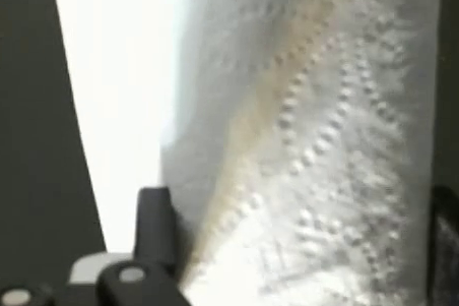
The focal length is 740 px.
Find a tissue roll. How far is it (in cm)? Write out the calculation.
Pixel: (296, 153)
Edges: (176, 85), (433, 98)
Apparent size = √((433 − 176)² + (98 − 85)²) = 257 px
Actual size ≈ 5.1 cm
Depth = focal length × actual size / apparent size = 740 × 5.1 / 257 = 14.7 cm
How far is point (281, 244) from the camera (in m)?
0.148
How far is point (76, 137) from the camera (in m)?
0.304
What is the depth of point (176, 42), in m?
0.143
